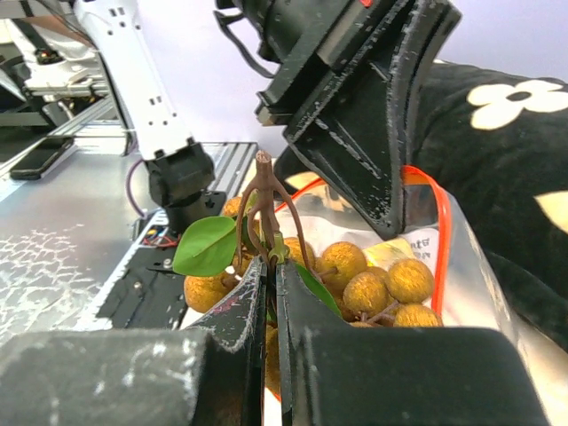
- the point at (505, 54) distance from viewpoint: 0.62 m.
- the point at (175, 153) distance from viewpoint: 0.46 m.
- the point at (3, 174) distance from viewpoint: 0.75 m.
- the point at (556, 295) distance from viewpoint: 0.33 m.
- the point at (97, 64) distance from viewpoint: 1.22 m.
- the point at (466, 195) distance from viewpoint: 0.40 m.
